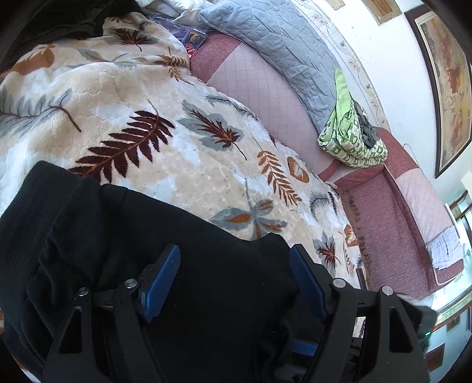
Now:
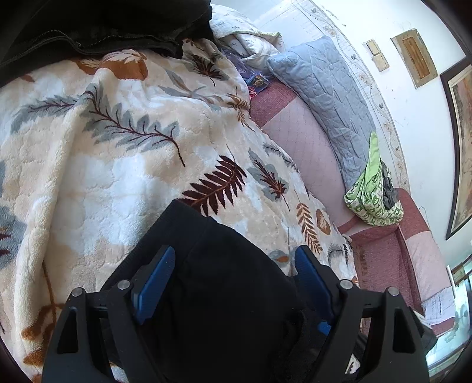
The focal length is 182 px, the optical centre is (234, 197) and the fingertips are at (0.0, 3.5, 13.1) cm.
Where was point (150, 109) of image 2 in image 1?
[48, 89]
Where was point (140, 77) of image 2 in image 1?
[44, 65]
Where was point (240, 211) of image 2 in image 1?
[163, 167]
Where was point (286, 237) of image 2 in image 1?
[243, 190]
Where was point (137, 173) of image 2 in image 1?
[22, 154]
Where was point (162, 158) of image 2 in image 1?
[47, 130]
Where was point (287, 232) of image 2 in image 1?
[245, 184]
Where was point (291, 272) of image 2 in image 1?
[256, 233]
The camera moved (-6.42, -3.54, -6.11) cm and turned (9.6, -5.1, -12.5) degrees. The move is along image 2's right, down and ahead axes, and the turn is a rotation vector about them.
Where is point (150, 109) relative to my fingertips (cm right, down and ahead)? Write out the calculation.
Match in image 1: (48, 89)
Lens distortion: too large to triangulate
Estimated depth ≈ 18.7 cm
Right of the camera ≈ -10.4 cm
Down from the camera ≈ -10.8 cm
Offset = (right, down, depth) − fingertips = (-10.4, -10.8, 18.7) − (0.0, 3.5, 13.1) = (-10.4, -14.3, 5.6) cm
Between the fingers? no
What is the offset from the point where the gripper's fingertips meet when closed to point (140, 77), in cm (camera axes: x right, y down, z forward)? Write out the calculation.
Match in image 1: (44, 65)
Lens distortion: too large to triangulate
Estimated depth ≈ 19.1 cm
Right of the camera ≈ -13.5 cm
Down from the camera ≈ -17.3 cm
Offset = (right, down, depth) − fingertips = (-13.5, -17.3, 19.1) − (0.0, 3.5, 13.1) = (-13.5, -20.8, 6.0) cm
Between the fingers? no
